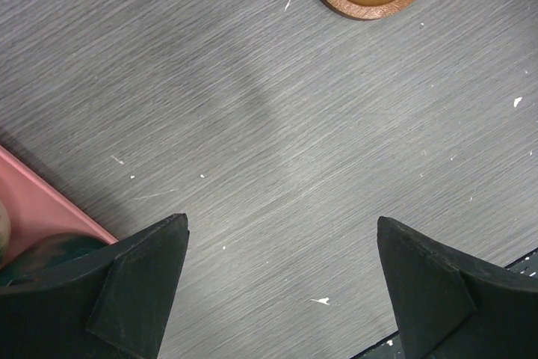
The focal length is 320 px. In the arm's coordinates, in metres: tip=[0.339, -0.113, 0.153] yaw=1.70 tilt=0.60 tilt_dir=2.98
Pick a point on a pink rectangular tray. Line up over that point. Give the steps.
Pink rectangular tray: pixel (37, 195)
Going straight down, the gripper lands at: (252, 154)
Error right in the image ≈ -0.171 m
Error up in the image ≈ -0.025 m
Image right, in the arm's axes = (cos(yaw), sin(yaw)) = (cos(1.70), sin(1.70)) = (-0.129, 0.992)
Image up, in the arm's axes = (-sin(yaw), cos(yaw)) = (-0.992, -0.129)
Move = error right * image right + error up * image up = -0.171 * (-0.129, 0.992) + (-0.025) * (-0.992, -0.129) = (0.047, -0.166) m
Target = tip + move = (0.339, -0.113) + (0.047, -0.166) = (0.386, -0.279) m
Length of the move = sqrt(0.047^2 + (-0.166)^2) = 0.173 m
Lined up already (within 0.02 m)? 0.173 >= 0.02, so no
